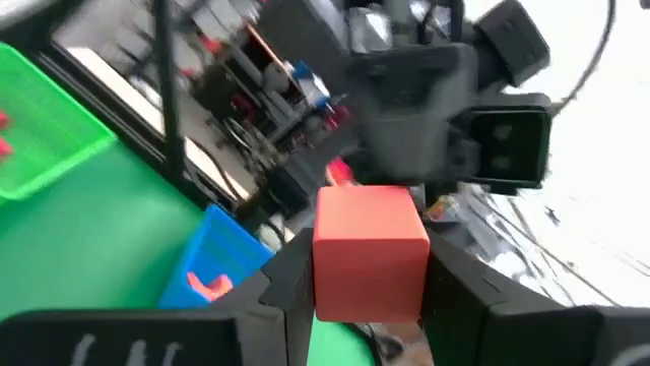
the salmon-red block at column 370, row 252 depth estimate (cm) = 8.4
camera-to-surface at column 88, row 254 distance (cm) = 28.6
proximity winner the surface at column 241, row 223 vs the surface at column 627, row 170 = surface at column 241, row 223
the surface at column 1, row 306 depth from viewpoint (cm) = 21.1
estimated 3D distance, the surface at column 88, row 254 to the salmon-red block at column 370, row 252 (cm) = 30.2
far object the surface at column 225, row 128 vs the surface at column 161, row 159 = surface at column 225, row 128
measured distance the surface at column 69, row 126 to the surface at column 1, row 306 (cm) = 16.9
